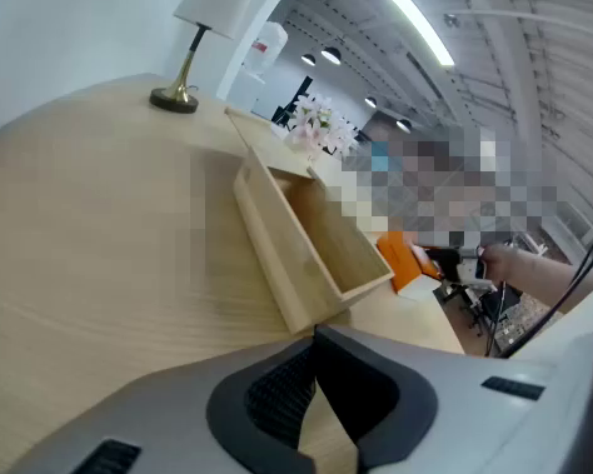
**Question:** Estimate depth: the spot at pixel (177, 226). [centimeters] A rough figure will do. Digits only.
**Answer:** 20

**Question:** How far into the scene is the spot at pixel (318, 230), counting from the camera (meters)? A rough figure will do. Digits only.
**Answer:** 0.29

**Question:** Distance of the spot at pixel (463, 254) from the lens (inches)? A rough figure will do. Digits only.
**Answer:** 10

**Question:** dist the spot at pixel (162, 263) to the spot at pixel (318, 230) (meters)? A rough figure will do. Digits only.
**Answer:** 0.21

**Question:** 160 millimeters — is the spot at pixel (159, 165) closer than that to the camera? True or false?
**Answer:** false

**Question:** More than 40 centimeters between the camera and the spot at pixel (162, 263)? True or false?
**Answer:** false

